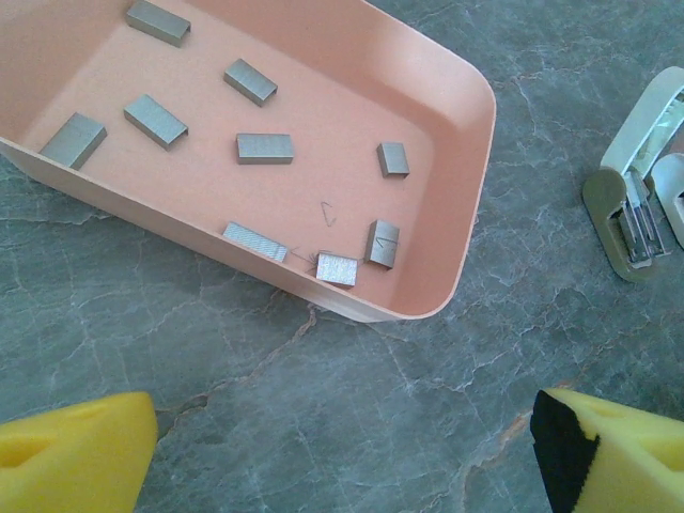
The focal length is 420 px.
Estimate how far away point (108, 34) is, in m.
0.188
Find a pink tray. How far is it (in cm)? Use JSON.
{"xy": [361, 80], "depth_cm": 21.7}
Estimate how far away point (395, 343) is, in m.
0.187
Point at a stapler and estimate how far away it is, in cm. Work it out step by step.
Location: (616, 192)
Edges: (633, 109), (633, 281)
Span in the image = 281 - 109 = 172 px
True span ~ 9.5 cm
Depth = focal length * true span / span in the image = 420 * 9.5 / 172 = 23.2 cm
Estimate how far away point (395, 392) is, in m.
0.179
